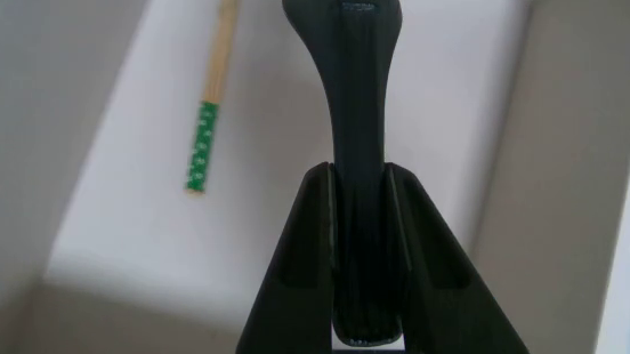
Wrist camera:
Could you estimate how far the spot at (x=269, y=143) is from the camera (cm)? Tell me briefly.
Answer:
The camera sees the spot at (x=269, y=143) at a depth of 33.1 cm.
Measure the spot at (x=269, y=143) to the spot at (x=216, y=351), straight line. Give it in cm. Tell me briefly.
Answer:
The spot at (x=269, y=143) and the spot at (x=216, y=351) are 18.1 cm apart.
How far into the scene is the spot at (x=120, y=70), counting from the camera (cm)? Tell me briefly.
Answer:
From the viewpoint of this photo, the spot at (x=120, y=70) is 31.1 cm away.
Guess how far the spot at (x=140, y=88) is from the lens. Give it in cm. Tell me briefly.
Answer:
Seen from the camera, the spot at (x=140, y=88) lies at a depth of 31.7 cm.
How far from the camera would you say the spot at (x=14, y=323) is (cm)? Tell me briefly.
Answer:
The z-distance from the camera to the spot at (x=14, y=323) is 27.8 cm.
